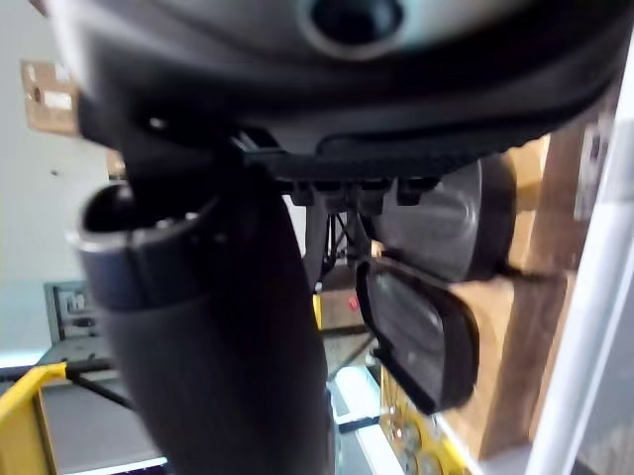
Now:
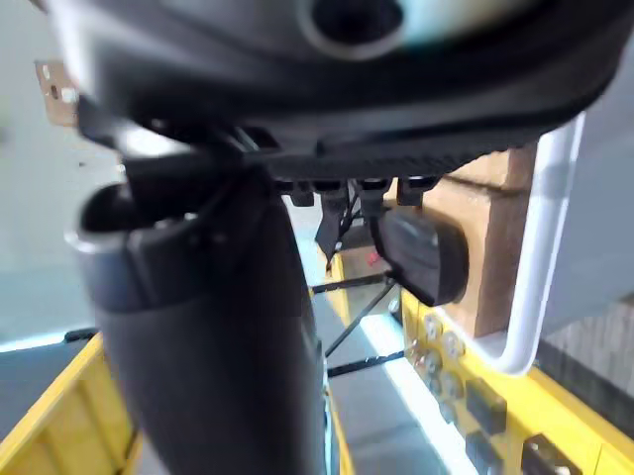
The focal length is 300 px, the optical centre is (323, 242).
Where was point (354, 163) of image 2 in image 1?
on the gripper
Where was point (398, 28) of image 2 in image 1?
on the gripper
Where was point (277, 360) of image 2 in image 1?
on the gripper
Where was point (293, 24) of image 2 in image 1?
on the gripper
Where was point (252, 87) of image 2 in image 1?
on the gripper
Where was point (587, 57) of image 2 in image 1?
on the gripper
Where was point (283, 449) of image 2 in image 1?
on the gripper
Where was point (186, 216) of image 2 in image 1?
on the gripper
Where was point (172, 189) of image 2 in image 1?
on the gripper
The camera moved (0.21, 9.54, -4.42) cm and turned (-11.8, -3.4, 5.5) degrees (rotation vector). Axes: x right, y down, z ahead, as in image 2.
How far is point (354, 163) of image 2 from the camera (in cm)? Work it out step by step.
Same point in image 1: it moves with the camera, so can't triangulate
Depth: about 7.2 cm
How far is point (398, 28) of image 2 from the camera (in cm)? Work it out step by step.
Same point in image 1: it moves with the camera, so can't triangulate
Depth: about 4.5 cm
